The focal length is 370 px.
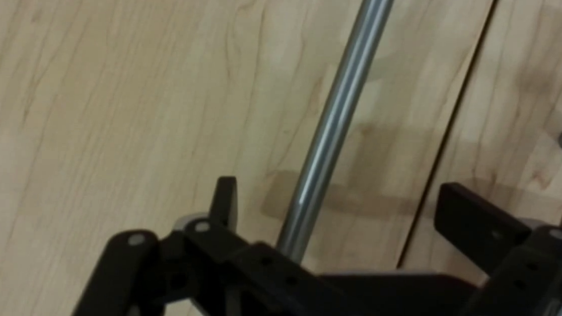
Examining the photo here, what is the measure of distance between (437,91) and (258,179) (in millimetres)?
90

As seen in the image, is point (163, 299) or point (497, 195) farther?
point (497, 195)

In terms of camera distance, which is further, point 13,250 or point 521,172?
point 13,250

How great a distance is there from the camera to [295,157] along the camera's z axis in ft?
0.570

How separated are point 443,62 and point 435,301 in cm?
11.6

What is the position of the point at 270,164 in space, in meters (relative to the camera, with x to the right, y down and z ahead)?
(-0.005, 0.003, 0.175)

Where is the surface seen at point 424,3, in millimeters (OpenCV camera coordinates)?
(65, -71, 171)

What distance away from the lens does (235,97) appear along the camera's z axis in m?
0.182

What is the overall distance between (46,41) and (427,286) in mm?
225

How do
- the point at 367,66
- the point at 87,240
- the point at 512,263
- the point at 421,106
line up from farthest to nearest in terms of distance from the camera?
1. the point at 87,240
2. the point at 421,106
3. the point at 367,66
4. the point at 512,263

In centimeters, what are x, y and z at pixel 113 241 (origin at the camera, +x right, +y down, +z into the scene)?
(-4.8, 2.4, 10.4)

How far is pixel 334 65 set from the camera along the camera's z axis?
0.573 ft

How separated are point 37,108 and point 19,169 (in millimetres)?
35

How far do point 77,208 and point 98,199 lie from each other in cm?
1.3

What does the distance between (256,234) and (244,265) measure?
86mm

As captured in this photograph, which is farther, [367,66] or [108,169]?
[108,169]

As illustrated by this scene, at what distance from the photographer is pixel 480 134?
161mm

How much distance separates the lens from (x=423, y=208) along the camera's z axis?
0.165m

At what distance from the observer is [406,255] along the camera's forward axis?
0.541ft

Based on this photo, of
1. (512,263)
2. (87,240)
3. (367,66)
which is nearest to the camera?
(512,263)

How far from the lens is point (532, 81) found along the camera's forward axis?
0.160m

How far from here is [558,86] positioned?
15.8 centimetres

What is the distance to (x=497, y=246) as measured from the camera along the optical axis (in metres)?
0.101
